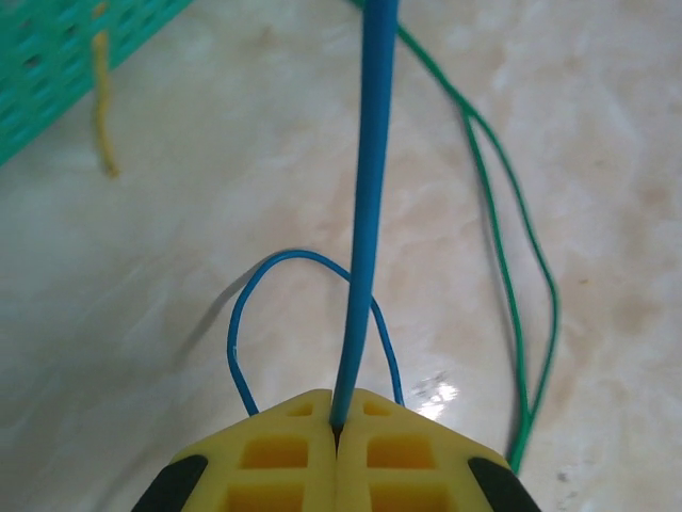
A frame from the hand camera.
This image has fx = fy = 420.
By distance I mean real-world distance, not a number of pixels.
I'm wondering how far point (204,155) is from point (426,449). Answer in a sentence.

I get 125 mm.

Judge whether point (204,155) lies more than 80 mm away from the camera.

Yes

So how far away from us is point (100,441) in this picture? Tell me briefly.

Somewhere near 124 mm.

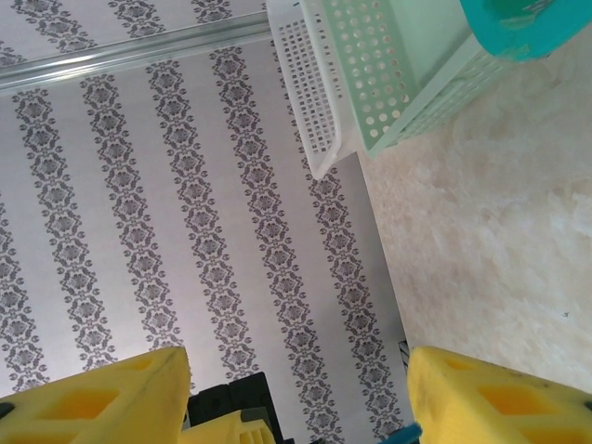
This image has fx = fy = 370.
I'm wondering how far point (424,301) is from point (434,338). Answer in a sentence.

I get 62 mm.

Judge whether point (71,27) lies more than 1000 mm away from the camera.

No

So how far away from us is point (215,96) in this picture? Tell me briefly.

Somewhere near 768 mm.

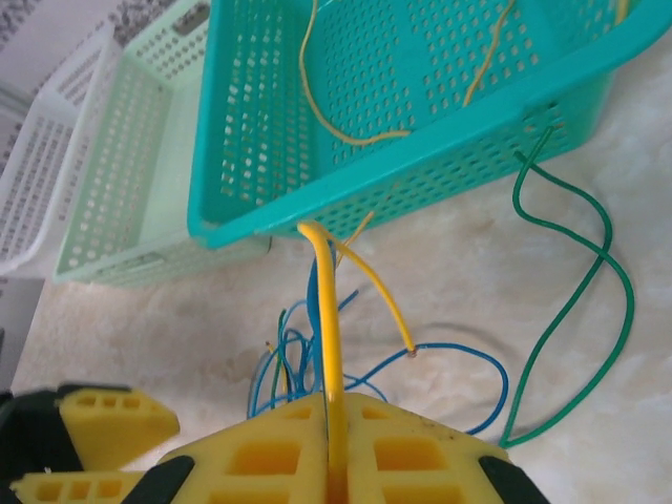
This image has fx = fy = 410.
I'm wondering how far point (518,214) is from point (603,68). Answer in a sentence.

I get 116 mm.

Judge whether point (415,384) lies more than 100 mm away from the camera.

Yes

So how far away from us is point (406,433) in this picture? Tell me briefly.

Somewhere near 72 mm.

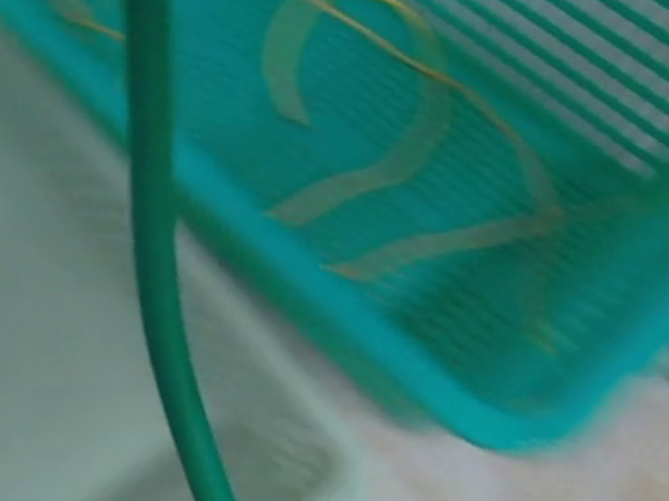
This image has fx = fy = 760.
I'm wondering how far point (346,228) is from point (535,270). Answer in a sentence.

I get 97 mm.

Judge whether point (268,363) lies more than 200 mm away from the camera.

Yes

So how far away from us is point (535,270) in this picture? Tell me briefly.

Somewhere near 390 mm.

